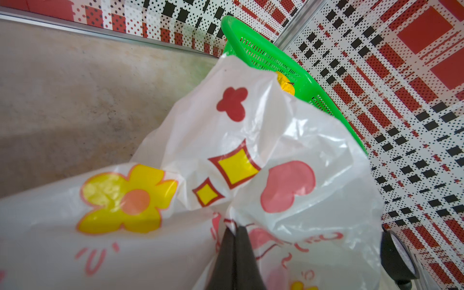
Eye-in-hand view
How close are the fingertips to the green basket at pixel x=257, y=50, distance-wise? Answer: I estimate 13 inches.
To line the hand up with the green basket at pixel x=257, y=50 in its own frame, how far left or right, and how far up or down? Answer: It's 2 inches to the right and 4 inches up in the gripper's frame.
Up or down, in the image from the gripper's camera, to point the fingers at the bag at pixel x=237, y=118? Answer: Go up.
